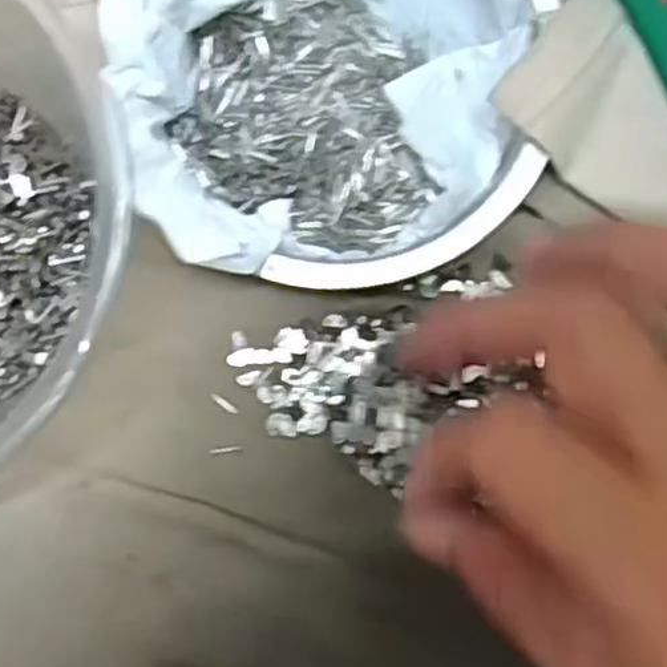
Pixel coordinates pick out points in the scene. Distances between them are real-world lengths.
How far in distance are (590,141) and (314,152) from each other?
3.08 inches

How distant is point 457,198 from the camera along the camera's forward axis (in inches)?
9.57

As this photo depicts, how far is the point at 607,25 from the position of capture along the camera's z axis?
0.747 feet

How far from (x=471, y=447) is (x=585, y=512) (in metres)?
0.025

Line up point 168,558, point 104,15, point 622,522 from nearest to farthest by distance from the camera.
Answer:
point 622,522 → point 104,15 → point 168,558

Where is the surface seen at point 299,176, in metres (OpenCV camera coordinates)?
(-0.010, -0.047, 0.251)

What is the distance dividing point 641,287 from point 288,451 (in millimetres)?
115

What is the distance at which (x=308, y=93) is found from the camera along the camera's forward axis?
0.842 feet

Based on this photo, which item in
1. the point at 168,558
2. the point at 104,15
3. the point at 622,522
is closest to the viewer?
the point at 622,522

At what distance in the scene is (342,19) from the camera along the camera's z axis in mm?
257

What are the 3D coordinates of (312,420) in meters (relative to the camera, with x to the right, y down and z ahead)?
(-0.006, 0.025, 0.248)

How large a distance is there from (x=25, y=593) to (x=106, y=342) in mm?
75

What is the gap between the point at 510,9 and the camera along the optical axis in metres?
0.240

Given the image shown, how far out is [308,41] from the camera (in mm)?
256

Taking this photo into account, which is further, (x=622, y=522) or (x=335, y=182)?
(x=335, y=182)

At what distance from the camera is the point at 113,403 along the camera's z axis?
24.6cm

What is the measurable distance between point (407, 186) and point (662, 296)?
0.102m

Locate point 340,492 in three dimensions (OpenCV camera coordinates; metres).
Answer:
(0.002, 0.045, 0.247)

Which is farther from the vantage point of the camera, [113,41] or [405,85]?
[405,85]

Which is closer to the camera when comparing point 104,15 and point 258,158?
point 104,15

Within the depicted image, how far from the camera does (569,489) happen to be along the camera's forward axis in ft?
0.534

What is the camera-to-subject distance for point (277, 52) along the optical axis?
0.839 feet

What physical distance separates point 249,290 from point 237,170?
0.119 ft
